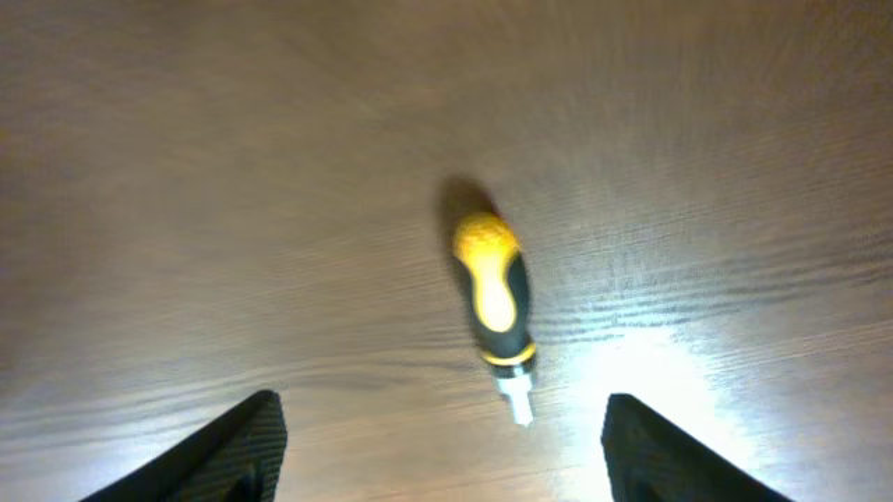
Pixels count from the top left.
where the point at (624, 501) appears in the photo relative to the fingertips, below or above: Below.
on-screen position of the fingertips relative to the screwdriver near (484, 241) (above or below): Below.
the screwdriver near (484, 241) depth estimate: 18.6 cm.
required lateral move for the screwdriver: Right.
